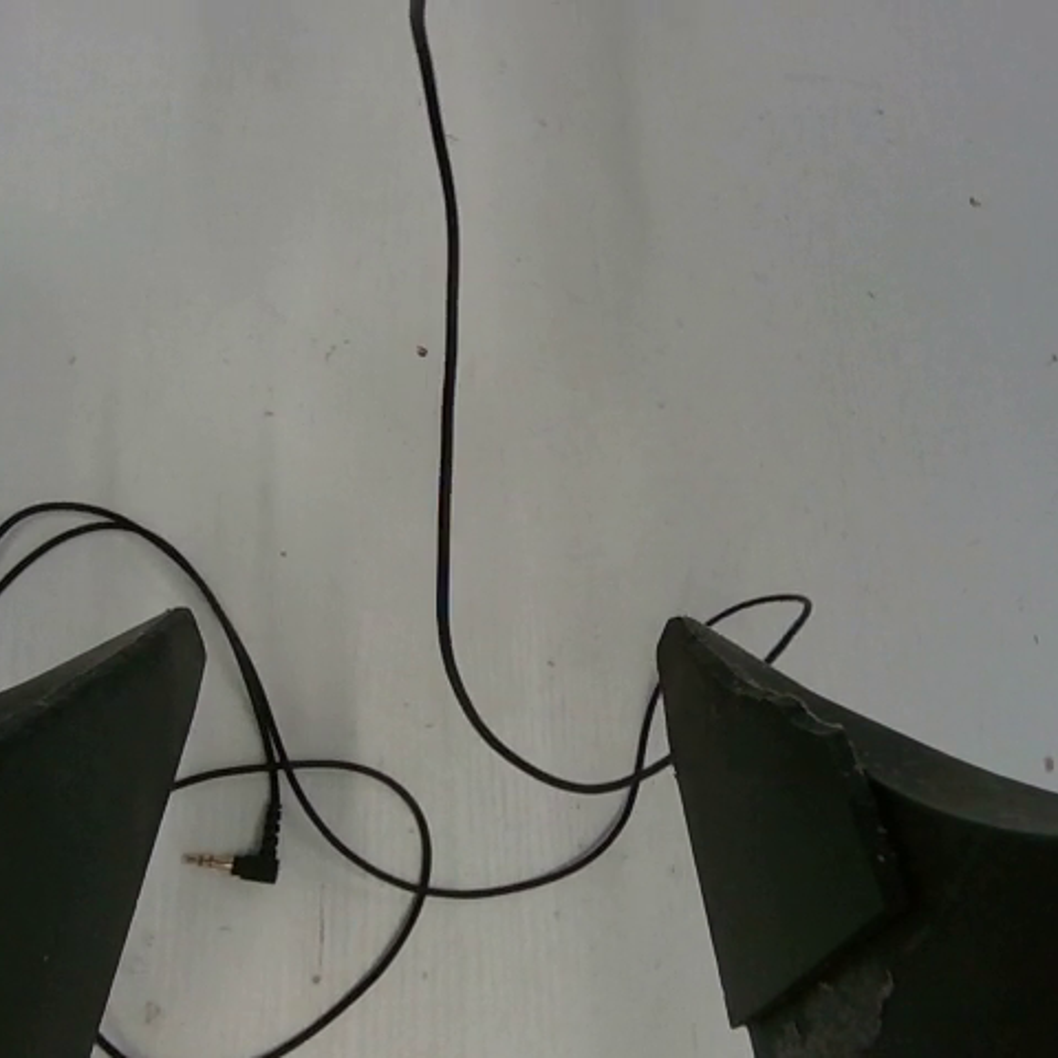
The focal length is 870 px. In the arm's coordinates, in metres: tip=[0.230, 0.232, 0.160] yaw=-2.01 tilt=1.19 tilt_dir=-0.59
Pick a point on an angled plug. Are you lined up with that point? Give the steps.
Angled plug: pixel (247, 862)
Spot straight below the gripper: (286, 704)
Offset right in the picture ≈ -0.009 m
Offset up in the picture ≈ -0.049 m
Picture right, in the arm's axes = (cos(yaw), sin(yaw)) = (cos(-2.01), sin(-2.01)) = (-0.425, -0.905)
Picture up, in the arm's axes = (-sin(yaw), cos(yaw)) = (0.905, -0.425)
Move = offset right × picture right + offset up × picture up = -0.009 × (-0.425, -0.905) + (-0.049) × (0.905, -0.425) = (-0.041, 0.029) m
Goal = tip + move = (0.230, 0.232) + (-0.041, 0.029) = (0.189, 0.261) m
Length of the move = √((-0.041)² + 0.029²) = 0.050 m
Lined up (within 0.02 m)? 0.050 ≥ 0.02, so no
